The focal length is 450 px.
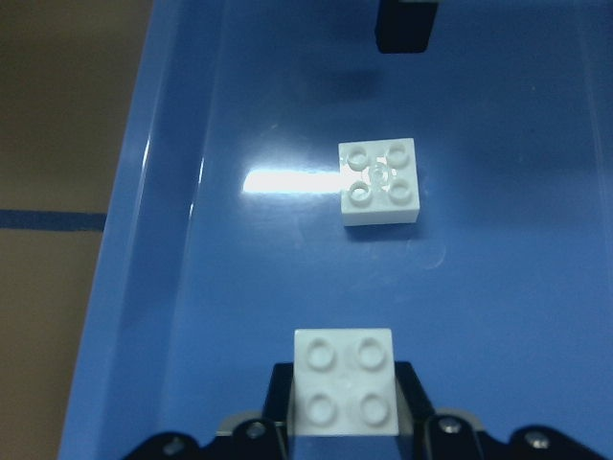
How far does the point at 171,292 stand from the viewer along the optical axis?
20.2cm

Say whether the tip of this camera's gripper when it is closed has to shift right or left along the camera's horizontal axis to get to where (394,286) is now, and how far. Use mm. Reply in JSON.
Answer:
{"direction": "right", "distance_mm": 25}

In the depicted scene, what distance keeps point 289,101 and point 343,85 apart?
28 mm

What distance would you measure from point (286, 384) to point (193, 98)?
0.150 metres

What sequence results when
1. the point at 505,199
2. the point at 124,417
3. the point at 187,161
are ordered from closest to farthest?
the point at 124,417 → the point at 505,199 → the point at 187,161

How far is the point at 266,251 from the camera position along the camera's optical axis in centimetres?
20.4

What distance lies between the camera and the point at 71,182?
0.750 ft

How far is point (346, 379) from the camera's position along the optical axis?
5.54 inches

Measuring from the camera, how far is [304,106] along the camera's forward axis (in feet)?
0.729

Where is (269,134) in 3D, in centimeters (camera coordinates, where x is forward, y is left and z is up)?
(22.1, 1.9, 4.7)

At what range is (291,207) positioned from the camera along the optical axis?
20.9 centimetres

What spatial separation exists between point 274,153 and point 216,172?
3.0 cm

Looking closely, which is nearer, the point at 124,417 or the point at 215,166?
the point at 124,417

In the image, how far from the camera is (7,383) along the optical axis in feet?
0.668

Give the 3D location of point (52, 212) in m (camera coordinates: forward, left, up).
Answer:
(0.226, 0.130, 0.009)

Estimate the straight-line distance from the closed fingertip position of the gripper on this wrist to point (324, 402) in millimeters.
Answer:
24

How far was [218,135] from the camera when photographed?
8.86 inches

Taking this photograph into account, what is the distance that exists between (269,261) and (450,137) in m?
0.102

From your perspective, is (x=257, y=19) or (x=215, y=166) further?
(x=257, y=19)

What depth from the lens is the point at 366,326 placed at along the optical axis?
0.189 meters

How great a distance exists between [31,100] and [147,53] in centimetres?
8.7

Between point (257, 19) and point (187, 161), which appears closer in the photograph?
point (187, 161)

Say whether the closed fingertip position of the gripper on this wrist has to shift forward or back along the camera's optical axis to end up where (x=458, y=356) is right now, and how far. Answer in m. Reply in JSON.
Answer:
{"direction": "forward", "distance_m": 0.021}

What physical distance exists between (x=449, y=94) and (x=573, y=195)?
7.2cm

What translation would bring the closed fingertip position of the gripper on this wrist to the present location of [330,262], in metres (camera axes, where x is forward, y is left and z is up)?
(0.038, 0.002, 0.043)

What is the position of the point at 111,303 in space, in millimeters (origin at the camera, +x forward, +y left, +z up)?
(178, 79, -29)

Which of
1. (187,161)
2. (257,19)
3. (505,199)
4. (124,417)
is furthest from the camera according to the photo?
(257,19)
